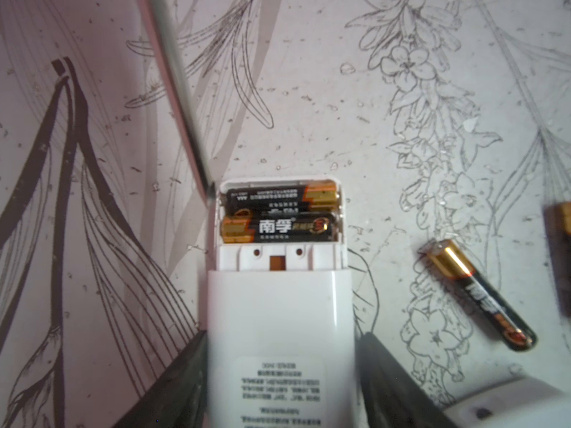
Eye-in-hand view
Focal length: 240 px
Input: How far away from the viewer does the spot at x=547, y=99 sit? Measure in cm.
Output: Around 10.2cm
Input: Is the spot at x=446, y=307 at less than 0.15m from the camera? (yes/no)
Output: Yes
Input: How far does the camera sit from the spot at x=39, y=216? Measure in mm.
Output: Around 113mm
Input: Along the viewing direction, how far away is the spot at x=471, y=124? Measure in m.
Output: Around 0.103m
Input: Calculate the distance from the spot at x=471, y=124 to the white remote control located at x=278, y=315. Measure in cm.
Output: Around 11.0cm
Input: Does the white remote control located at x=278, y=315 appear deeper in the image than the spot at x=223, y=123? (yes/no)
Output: No
